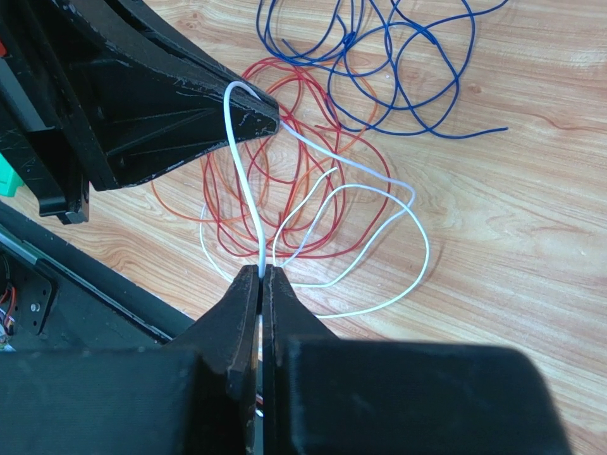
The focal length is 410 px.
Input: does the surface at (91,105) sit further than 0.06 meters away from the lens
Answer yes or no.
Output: Yes.
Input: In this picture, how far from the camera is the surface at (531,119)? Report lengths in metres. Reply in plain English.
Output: Somewhere near 0.291 meters.
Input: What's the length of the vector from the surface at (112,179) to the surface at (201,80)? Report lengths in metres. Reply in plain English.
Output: My estimate is 0.055 meters.
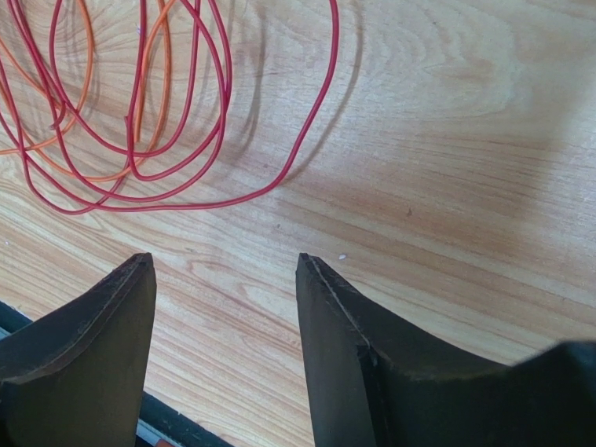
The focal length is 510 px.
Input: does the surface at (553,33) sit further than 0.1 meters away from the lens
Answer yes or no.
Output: Yes.
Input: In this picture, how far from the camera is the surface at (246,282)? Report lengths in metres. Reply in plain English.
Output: Somewhere near 0.197 meters.
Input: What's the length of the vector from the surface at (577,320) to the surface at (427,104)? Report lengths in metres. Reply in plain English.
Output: My estimate is 0.075 meters.
